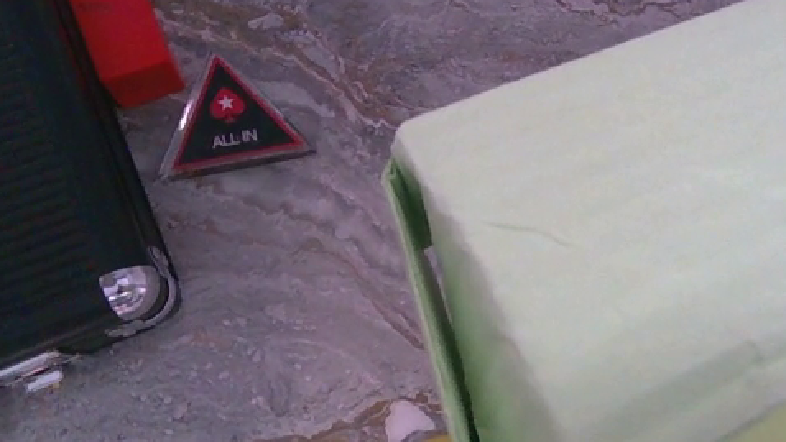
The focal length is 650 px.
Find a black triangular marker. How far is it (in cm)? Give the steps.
Position in the image: (231, 130)
Endpoints: (196, 175), (265, 100)
Span in the image = √((265 - 196)² + (175 - 100)²) = 102 px
True span ≈ 4.7 cm
Depth = focal length · true span / span in the image = 650 · 4.7 / 102 = 30.0 cm
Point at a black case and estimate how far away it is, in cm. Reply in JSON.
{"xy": [56, 267], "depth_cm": 21.7}
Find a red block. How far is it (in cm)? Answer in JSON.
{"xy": [110, 4], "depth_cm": 27.5}
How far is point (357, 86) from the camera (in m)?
0.319
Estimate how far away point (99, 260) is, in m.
0.220
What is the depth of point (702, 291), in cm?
6.8
